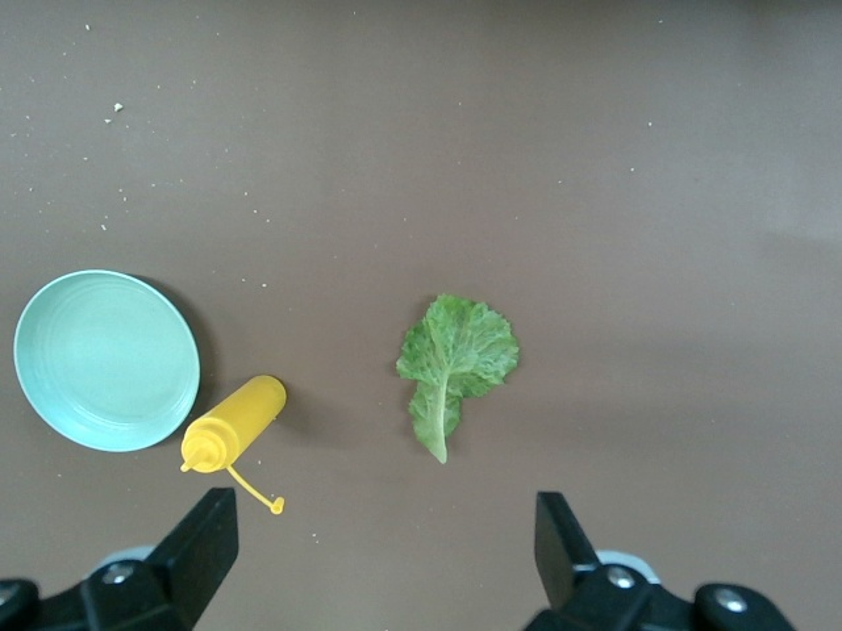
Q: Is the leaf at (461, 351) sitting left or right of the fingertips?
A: Right, that's it.
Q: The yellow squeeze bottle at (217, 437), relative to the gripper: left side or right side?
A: Left for the yellow squeeze bottle at (217, 437).
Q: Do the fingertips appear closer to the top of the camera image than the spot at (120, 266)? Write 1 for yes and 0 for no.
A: 0.
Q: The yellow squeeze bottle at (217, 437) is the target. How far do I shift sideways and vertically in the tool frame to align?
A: The gripper should go 15.4 cm left and 6.5 cm down.
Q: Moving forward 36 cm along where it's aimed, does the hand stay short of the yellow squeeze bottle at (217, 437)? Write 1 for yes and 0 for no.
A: 0
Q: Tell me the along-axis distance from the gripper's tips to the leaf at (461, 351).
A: About 36.1 cm, forward only.
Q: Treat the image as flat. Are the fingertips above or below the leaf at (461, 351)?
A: The fingertips appear below the leaf at (461, 351) in the image.
